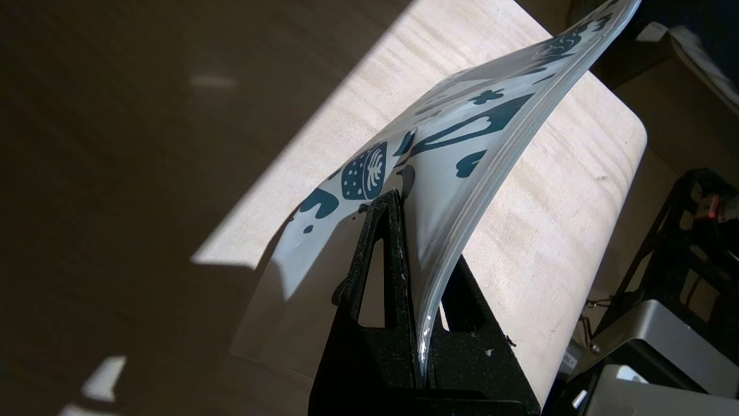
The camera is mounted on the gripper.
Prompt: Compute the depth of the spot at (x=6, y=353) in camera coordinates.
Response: 5.8 inches from the camera.

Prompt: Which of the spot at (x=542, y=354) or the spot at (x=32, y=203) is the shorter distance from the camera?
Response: The spot at (x=32, y=203).

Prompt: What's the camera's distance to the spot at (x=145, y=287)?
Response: Depth: 6.6 inches.

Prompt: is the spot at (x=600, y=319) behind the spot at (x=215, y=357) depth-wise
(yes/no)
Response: yes

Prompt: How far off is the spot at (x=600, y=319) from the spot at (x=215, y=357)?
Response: About 20.0 inches, straight-line.

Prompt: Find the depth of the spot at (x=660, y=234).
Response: I'd say 19.5 inches.

